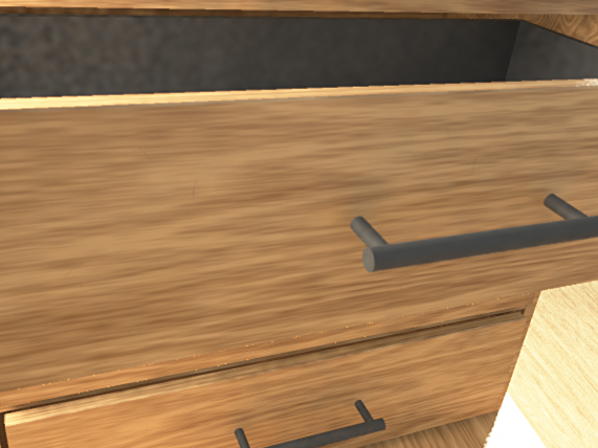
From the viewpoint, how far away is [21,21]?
1.411 feet

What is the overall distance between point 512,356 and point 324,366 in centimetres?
22.1

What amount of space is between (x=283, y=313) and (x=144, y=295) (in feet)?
0.232

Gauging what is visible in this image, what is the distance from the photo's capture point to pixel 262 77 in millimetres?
516

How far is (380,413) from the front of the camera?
0.620 metres

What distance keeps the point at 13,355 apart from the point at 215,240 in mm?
96

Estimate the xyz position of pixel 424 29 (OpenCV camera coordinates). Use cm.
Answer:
(10.8, -16.7, 55.1)

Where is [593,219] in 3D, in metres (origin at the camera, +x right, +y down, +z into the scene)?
(0.146, -0.002, 0.319)

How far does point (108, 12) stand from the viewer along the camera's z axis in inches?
23.18

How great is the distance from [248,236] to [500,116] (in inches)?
5.20

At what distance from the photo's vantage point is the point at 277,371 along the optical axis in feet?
1.761

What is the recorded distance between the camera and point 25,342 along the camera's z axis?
0.874 feet

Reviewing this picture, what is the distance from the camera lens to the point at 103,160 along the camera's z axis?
0.241 m

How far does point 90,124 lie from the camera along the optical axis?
232mm

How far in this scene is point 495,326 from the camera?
0.621 m

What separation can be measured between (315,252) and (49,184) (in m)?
0.123

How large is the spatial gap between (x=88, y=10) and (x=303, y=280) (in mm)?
402

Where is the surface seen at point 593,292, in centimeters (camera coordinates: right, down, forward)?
(104.4, 24.3, 227.8)
